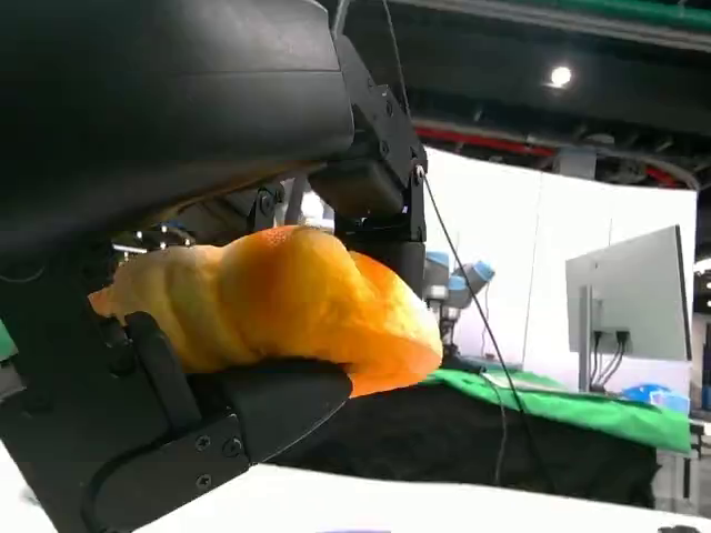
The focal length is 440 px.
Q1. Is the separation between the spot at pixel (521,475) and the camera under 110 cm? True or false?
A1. True

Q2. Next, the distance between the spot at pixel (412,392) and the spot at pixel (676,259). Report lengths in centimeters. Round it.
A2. Around 86 cm, point to point.

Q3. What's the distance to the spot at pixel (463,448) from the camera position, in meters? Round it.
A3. 0.77 m, roughly.

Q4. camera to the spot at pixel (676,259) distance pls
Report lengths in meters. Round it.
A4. 1.15 m, roughly.

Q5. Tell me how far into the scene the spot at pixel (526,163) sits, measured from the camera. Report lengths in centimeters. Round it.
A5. It's about 456 cm away.

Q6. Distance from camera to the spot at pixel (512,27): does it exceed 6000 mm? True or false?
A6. False

